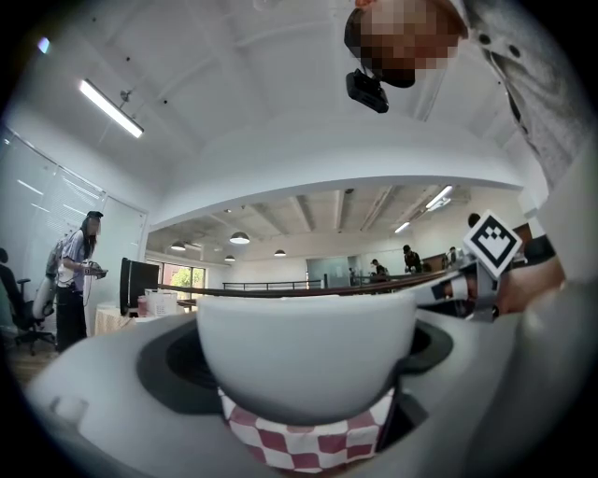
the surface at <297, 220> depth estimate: 599.9 cm
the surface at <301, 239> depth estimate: 646.4 cm
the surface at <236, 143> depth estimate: 205.4 cm
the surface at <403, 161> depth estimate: 143.2 cm
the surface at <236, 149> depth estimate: 201.0 cm
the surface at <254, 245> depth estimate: 665.8 cm
